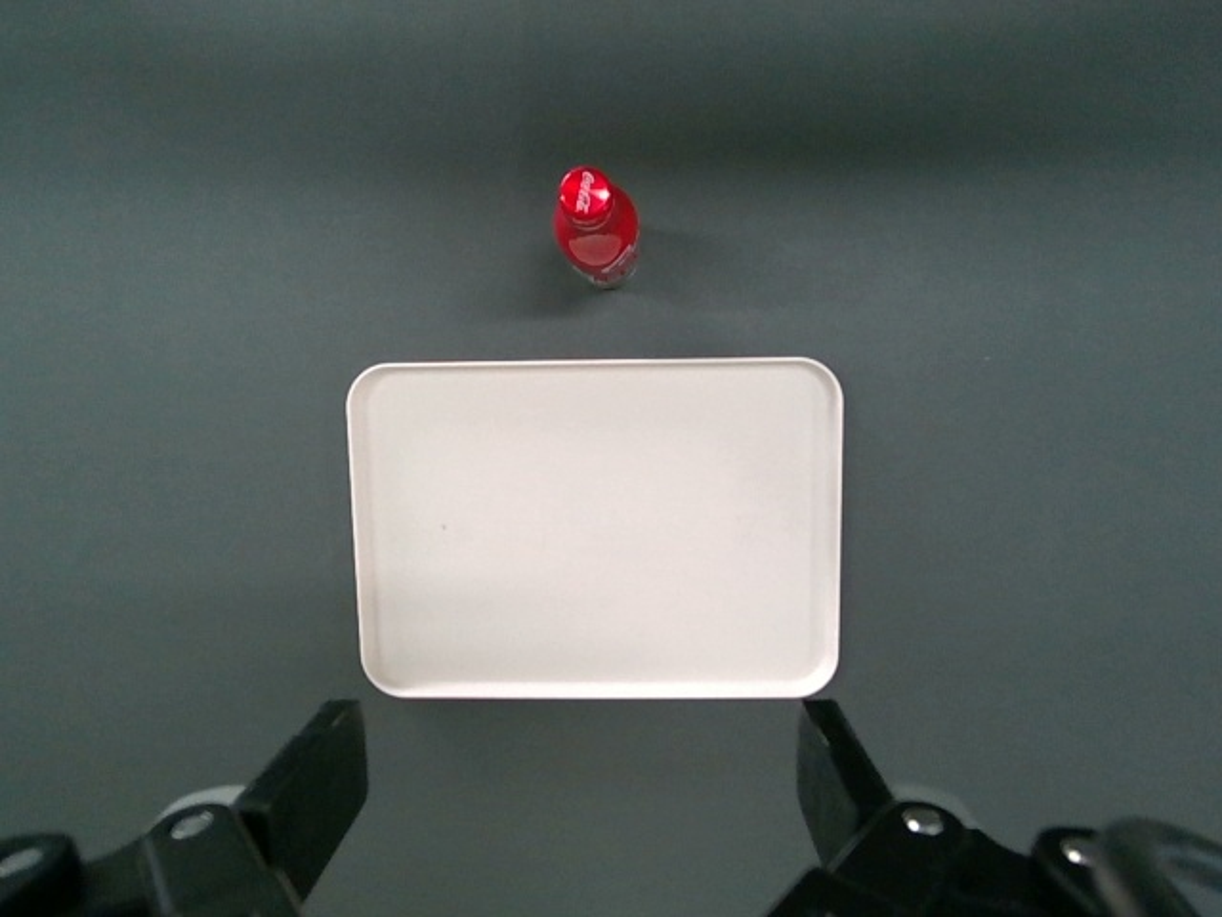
- To pick up the tray, how wide is it across?
A) 58 centimetres
B) 26 centimetres
- B)
- How long is the tray at its longest point?
A) 8 centimetres
B) 38 centimetres
C) 18 centimetres
- B)
- Which one is more distant from the lens: the tray or the small all-red coke bottle?
A) the tray
B) the small all-red coke bottle
- A)
